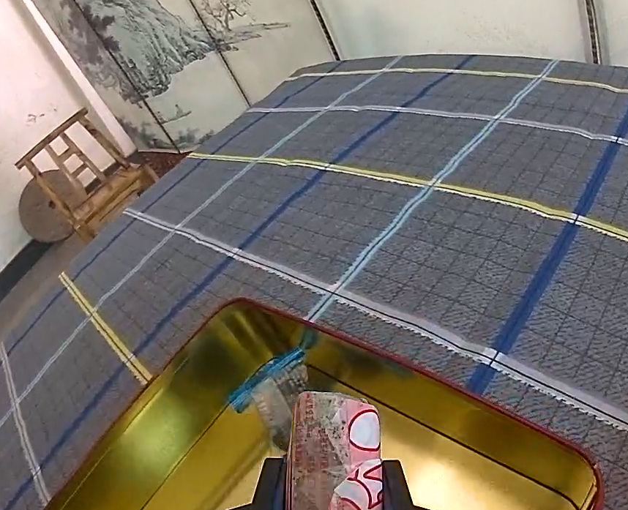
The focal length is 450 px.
Question: how about the spot at pixel (419, 180), is it farther than 40 cm from the camera
Return a boolean.
Answer: false

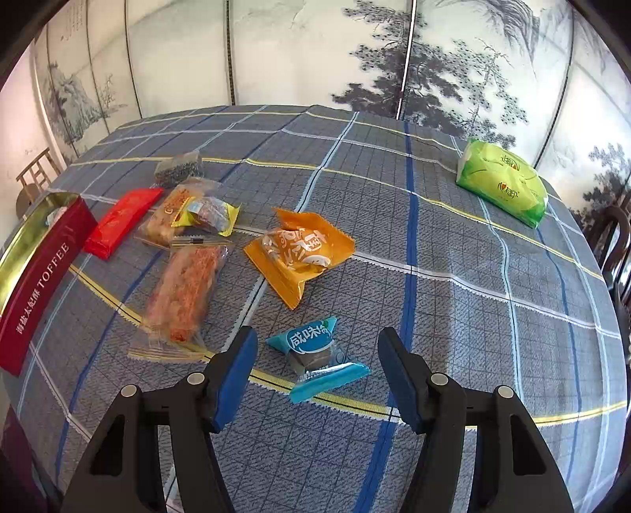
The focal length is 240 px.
Question: how about the spot at pixel (250, 107), is it farther than 34 cm from the camera
Return a boolean.
Answer: true

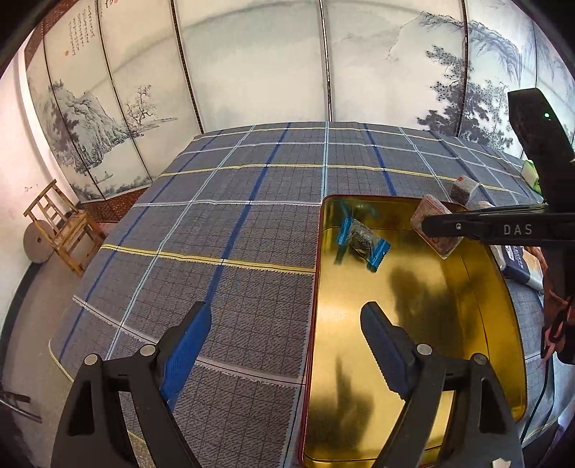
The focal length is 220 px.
Question: how about the spot at pixel (100, 203), is it farther than 80 cm from the camera
Return a boolean.
Answer: true

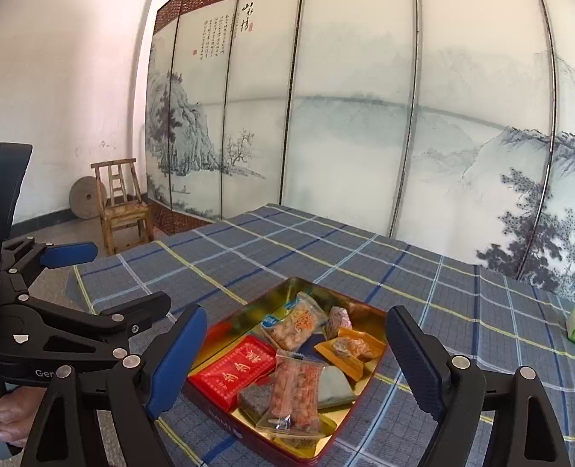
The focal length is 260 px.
Question: how about the spot at pixel (350, 106), is it farther than 60 cm from the camera
Return a boolean.
Answer: true

